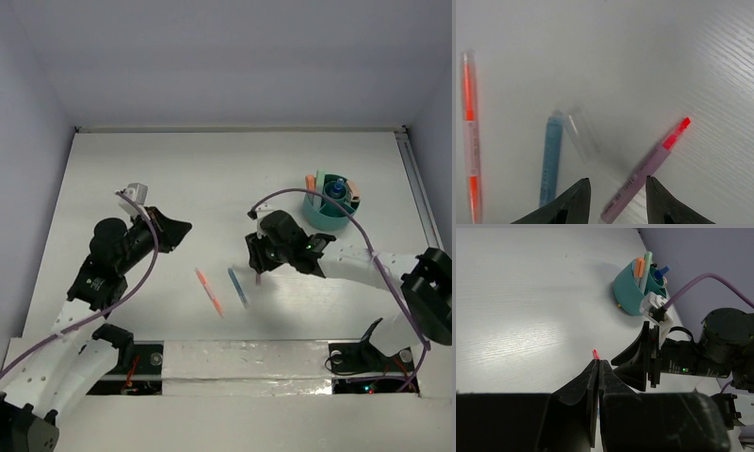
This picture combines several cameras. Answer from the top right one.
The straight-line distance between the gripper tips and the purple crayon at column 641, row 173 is 0.042 m.
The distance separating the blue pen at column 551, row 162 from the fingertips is 0.075 m.
